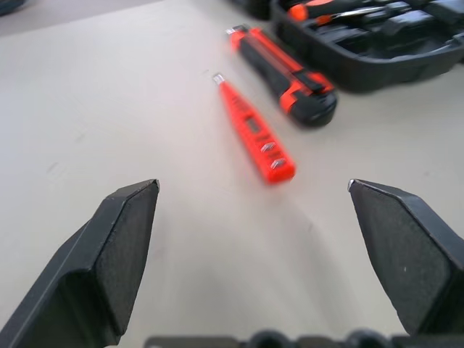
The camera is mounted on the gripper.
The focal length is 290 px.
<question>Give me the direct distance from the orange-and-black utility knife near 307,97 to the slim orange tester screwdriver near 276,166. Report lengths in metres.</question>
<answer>0.061</answer>
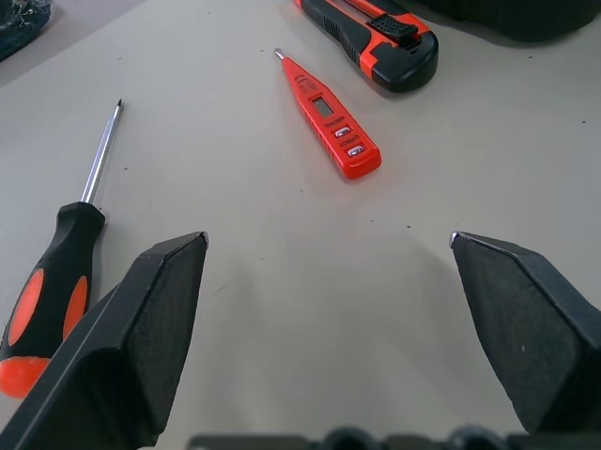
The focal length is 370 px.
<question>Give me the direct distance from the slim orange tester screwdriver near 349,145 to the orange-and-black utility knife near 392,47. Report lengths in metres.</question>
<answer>0.060</answer>
